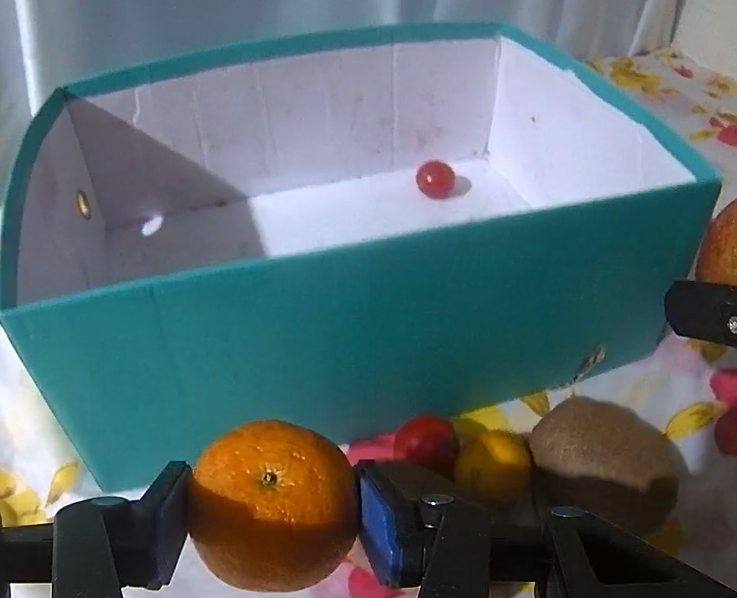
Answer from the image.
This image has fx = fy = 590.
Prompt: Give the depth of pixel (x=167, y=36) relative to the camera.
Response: 39.0 centimeters

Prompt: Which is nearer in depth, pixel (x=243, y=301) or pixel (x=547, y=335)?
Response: Pixel (x=243, y=301)

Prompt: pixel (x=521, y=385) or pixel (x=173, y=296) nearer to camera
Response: Pixel (x=173, y=296)

